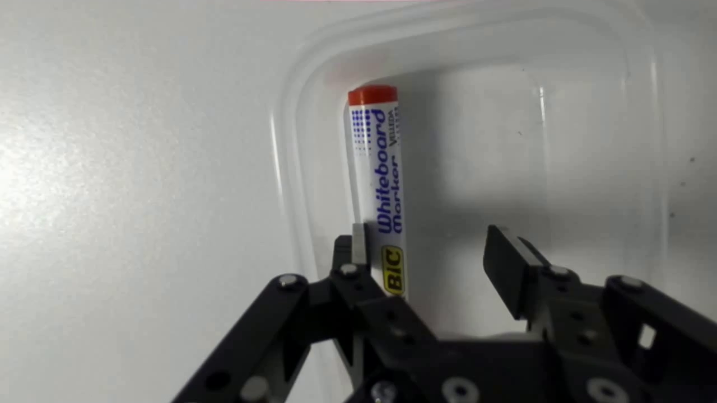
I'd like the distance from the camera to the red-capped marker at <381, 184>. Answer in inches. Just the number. 6.5
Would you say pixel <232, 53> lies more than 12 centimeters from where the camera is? Yes.
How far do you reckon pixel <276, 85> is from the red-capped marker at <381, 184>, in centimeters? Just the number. 6.3
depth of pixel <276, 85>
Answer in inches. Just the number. 6.9
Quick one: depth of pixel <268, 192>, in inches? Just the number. 7.4
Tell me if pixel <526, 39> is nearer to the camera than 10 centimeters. No.
